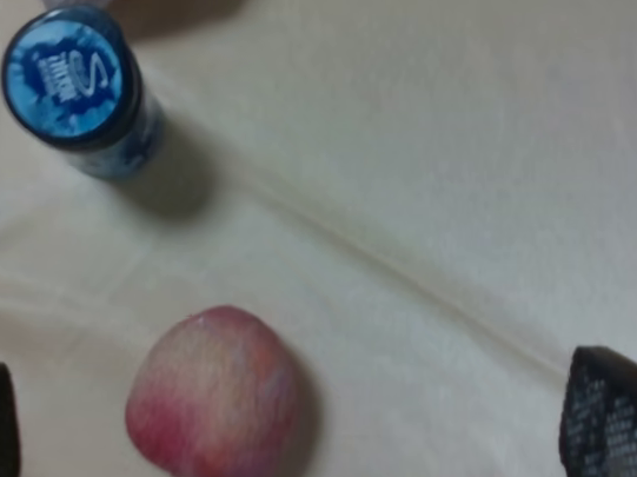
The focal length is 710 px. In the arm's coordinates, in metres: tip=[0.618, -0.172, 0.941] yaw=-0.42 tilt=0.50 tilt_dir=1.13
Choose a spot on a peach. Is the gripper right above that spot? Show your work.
Peach: pixel (214, 397)
Where the gripper would land: (272, 348)
Error right in the image ≈ -0.021 m
Error up in the image ≈ -0.016 m
Image right, in the arm's axes = (cos(yaw), sin(yaw)) = (cos(-0.42), sin(-0.42)) = (0.913, -0.408)
Image up, in the arm's axes = (-sin(yaw), cos(yaw)) = (0.408, 0.913)
Move = error right · image right + error up · image up = -0.021 · (0.913, -0.408) + (-0.016) · (0.408, 0.913) = (-0.026, -0.006) m
Target = tip + move = (0.618, -0.172) + (-0.026, -0.006) = (0.592, -0.178) m
Distance to move = √((-0.026)² + (-0.006)²) = 0.027 m
Lined up (within 0.02 m)? 0.027 ≥ 0.02, so no
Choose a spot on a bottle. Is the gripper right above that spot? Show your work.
Bottle: pixel (74, 83)
Where the gripper would land: (272, 348)
Error right in the image ≈ -0.069 m
Error up in the image ≈ 0.096 m
Image right, in the arm's axes = (cos(yaw), sin(yaw)) = (cos(-0.42), sin(-0.42)) = (0.913, -0.408)
Image up, in the arm's axes = (-sin(yaw), cos(yaw)) = (0.408, 0.913)
Move = error right · image right + error up · image up = -0.069 · (0.913, -0.408) + 0.096 · (0.408, 0.913) = (-0.024, 0.116) m
Target = tip + move = (0.618, -0.172) + (-0.024, 0.116) = (0.594, -0.056) m
Distance to move = √((-0.024)² + 0.116²) = 0.118 m
Lined up (within 0.02 m)? 0.118 ≥ 0.02, so no
